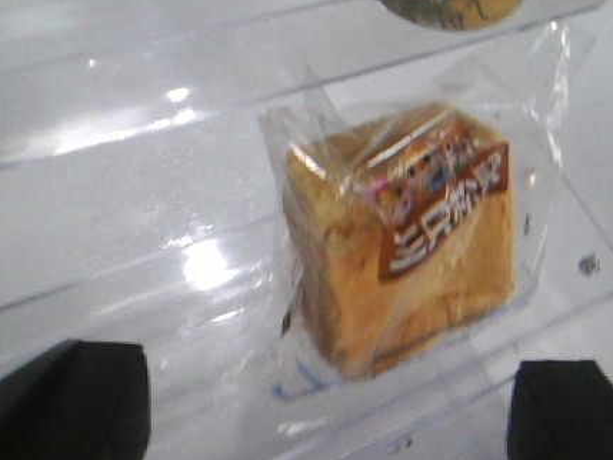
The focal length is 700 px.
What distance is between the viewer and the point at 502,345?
1.275 ft

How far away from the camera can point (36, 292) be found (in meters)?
0.356

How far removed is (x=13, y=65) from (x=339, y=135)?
285 mm

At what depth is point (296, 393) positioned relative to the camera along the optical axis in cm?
23.6

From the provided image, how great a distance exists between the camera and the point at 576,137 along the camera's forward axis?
0.478 m

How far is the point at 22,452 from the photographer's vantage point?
83 millimetres

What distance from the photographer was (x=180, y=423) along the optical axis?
33.6 cm

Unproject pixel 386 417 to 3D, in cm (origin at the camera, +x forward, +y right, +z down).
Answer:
(35.7, 4.1, 9.6)

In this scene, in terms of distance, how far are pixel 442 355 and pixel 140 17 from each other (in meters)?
0.283

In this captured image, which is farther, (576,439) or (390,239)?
(390,239)

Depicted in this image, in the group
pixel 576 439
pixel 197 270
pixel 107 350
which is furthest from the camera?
pixel 197 270

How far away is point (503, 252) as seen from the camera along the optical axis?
0.244 meters

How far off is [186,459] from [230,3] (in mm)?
299

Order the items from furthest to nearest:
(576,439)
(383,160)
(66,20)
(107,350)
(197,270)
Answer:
(66,20), (197,270), (383,160), (107,350), (576,439)

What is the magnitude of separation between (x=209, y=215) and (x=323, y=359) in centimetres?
18.5

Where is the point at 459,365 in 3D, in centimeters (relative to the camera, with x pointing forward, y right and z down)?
(37.8, 8.3, 7.4)

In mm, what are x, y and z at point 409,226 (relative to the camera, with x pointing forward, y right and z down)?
(208, 31, -1)

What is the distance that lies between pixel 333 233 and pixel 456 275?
0.050 metres

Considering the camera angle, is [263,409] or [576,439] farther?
[263,409]

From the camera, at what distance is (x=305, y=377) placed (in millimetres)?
234

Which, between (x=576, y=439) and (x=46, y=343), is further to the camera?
(x=46, y=343)

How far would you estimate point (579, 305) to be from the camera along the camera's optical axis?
412 mm
